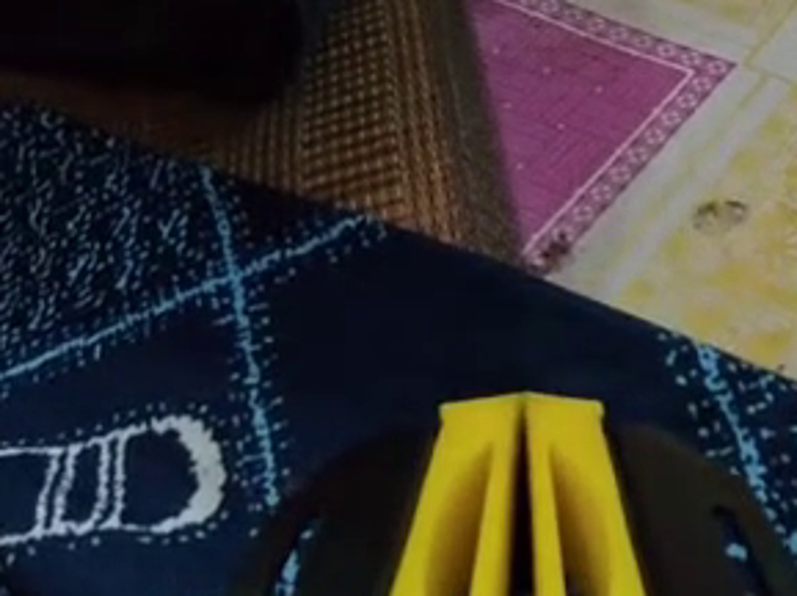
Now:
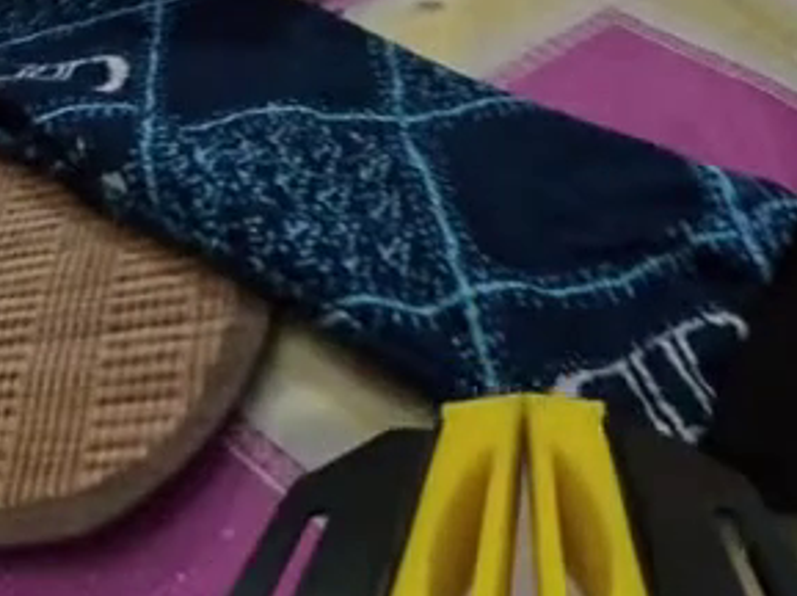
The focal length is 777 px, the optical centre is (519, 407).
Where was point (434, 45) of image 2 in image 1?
[768, 324]
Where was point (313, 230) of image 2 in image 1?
out of view
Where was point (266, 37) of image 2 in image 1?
[460, 362]
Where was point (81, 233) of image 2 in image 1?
out of view
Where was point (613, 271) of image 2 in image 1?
out of view
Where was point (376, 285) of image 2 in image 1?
out of view
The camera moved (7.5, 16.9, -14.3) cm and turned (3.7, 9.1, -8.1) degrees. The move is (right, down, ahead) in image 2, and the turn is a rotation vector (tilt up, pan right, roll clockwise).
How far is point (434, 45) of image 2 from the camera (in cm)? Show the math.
Match in image 1: (768, 324)
Lens distortion: too large to triangulate
Estimated depth ≈ 34.7 cm
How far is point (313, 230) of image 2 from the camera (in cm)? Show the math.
Match in image 1: out of view, so can't triangulate
Estimated depth ≈ 26.0 cm
